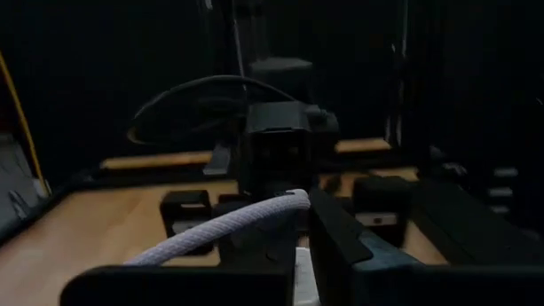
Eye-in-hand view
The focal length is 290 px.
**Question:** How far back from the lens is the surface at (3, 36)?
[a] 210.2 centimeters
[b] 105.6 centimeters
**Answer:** [b]

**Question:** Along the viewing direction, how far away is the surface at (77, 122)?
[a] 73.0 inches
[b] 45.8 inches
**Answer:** [b]

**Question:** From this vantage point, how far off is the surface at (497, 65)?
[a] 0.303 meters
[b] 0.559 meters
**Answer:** [b]

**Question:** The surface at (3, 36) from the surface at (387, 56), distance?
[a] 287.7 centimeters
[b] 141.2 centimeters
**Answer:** [b]

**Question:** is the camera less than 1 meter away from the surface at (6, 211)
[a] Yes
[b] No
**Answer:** [b]

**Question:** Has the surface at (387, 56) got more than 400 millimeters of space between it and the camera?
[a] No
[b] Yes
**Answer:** [b]

